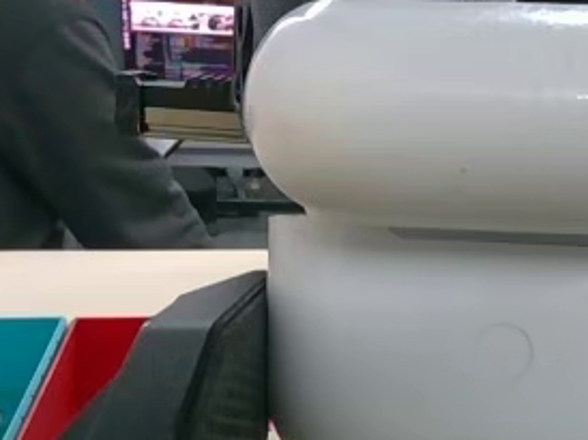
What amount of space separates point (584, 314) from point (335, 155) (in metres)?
0.029

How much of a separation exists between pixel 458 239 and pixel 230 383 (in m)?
0.026

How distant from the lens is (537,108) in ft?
0.234

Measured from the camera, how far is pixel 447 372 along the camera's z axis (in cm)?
8.1

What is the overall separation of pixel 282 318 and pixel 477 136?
0.029m

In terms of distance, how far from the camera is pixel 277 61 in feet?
0.259

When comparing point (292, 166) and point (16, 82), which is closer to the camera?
point (292, 166)

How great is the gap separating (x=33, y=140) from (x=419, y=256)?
0.865 meters

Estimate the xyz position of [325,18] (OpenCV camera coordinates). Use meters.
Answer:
(0.003, -0.019, 0.080)

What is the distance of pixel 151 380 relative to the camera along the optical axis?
0.075m

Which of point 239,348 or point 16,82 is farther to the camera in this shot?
point 16,82

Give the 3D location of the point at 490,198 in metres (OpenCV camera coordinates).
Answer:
(0.018, -0.002, 0.075)

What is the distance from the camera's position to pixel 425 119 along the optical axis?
0.241 feet

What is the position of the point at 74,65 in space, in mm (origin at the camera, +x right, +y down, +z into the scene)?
(-218, -155, 903)

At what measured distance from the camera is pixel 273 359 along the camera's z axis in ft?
0.296

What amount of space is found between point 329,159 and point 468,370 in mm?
25

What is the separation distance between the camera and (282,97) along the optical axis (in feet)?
0.254

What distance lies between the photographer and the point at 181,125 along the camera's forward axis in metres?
0.184

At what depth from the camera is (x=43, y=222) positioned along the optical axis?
0.928 meters

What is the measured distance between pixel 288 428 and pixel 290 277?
1.6 cm
